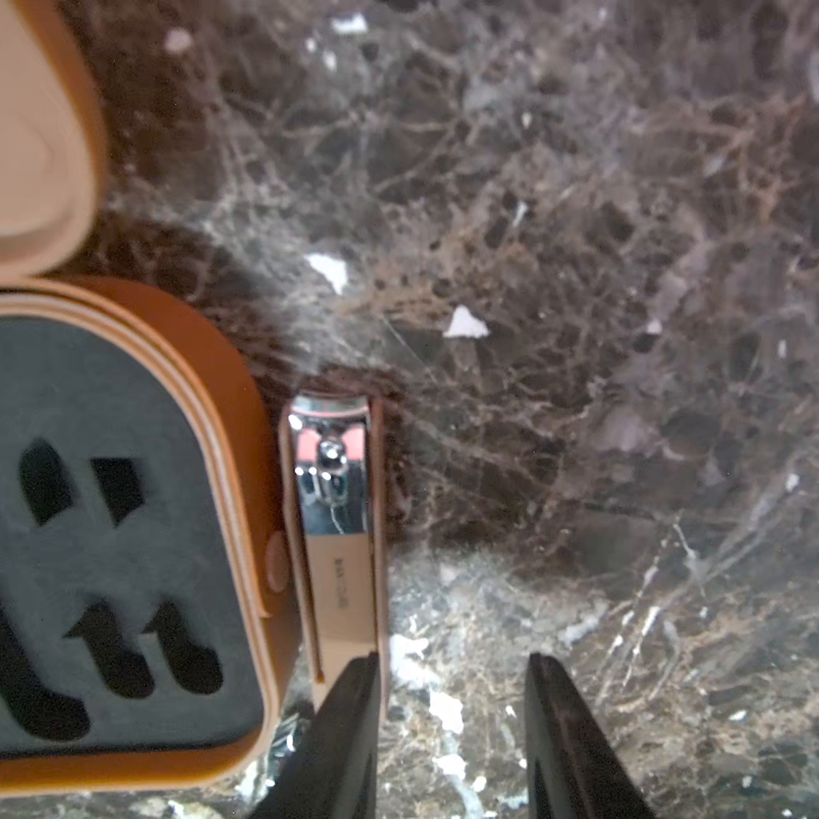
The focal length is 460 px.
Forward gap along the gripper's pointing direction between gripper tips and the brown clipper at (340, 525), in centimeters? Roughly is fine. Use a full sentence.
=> The along-axis distance from the fingertips to the brown clipper at (340, 525) works out to 1 cm.
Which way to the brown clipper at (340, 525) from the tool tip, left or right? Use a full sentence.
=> Aligning the TCP with the brown clipper at (340, 525) requires a shift to the left.
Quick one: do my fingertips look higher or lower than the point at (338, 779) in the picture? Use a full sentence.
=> In the picture, the fingertips appear higher than the point at (338, 779).
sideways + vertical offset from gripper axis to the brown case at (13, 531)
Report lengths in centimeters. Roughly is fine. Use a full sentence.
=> The gripper is lined up with the brown case at (13, 531) once it moves 9 cm left and 3 cm up.
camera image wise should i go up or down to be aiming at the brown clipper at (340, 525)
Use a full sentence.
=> Per the wrist feed, pointing the jaws at the brown clipper at (340, 525) needs a move up.
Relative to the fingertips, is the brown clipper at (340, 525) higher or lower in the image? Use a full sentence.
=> The brown clipper at (340, 525) is higher in the image.
